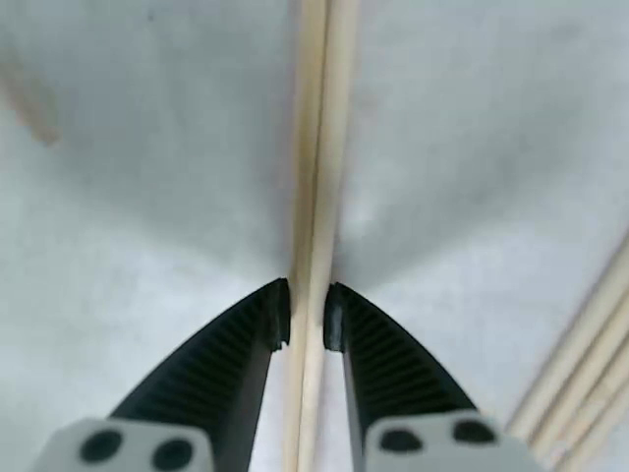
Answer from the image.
Depth estimate for point 203,276, please. (Unit: mm)
=> 131 millimeters.
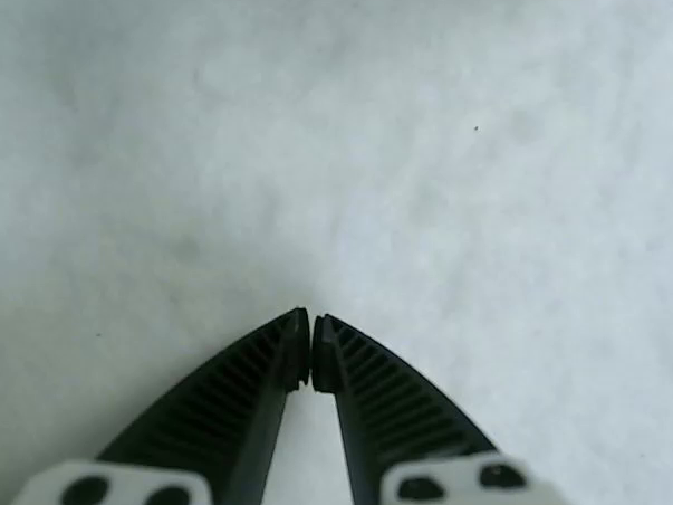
Depth estimate for point 472,447, please. (Unit: mm)
=> 84 millimeters.
